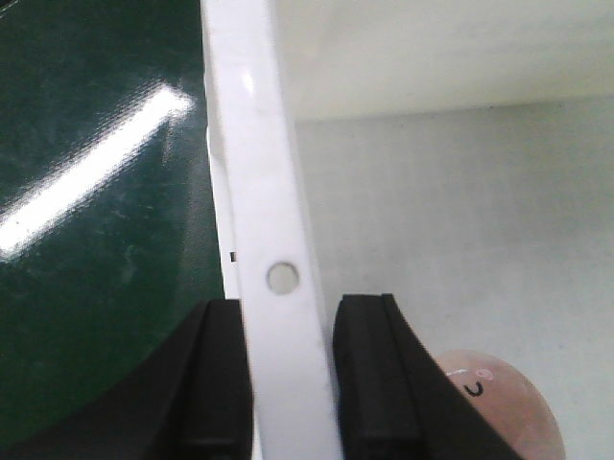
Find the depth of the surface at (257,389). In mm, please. 88 millimetres.
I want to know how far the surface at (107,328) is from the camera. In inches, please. 13.7 inches.
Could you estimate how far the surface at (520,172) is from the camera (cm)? 36.1 centimetres.
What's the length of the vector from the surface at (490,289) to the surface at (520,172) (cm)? 9.5 centimetres.
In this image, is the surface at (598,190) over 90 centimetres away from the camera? No.
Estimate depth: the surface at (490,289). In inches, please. 13.1 inches.
